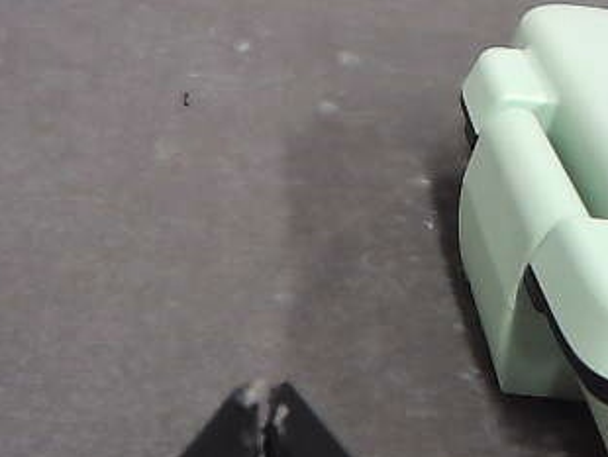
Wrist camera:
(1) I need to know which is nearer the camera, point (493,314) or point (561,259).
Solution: point (561,259)
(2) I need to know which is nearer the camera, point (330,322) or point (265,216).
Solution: point (330,322)
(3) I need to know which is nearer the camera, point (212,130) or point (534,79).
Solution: point (534,79)
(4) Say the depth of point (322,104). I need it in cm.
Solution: 47.4
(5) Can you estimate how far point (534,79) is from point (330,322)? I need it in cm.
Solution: 12.0
